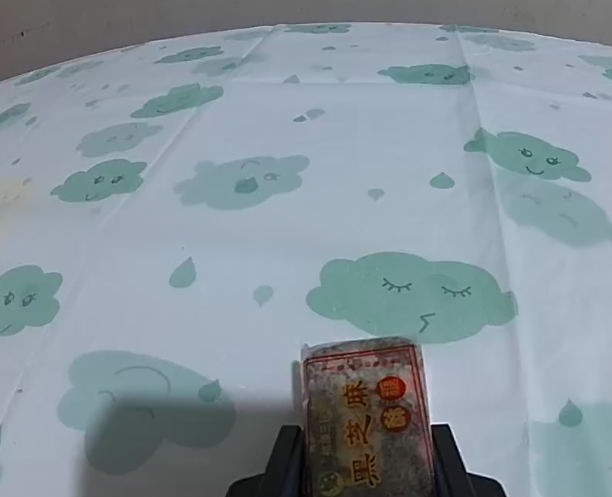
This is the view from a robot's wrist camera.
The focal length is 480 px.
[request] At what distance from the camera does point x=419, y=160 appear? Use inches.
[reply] ~8.9 inches
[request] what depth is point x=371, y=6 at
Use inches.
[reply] ~38.6 inches
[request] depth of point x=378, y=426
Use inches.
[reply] ~4.0 inches
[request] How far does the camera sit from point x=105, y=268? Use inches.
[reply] ~7.7 inches
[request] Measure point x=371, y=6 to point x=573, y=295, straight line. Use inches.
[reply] ~39.7 inches
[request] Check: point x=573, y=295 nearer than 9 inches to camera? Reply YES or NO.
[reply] YES
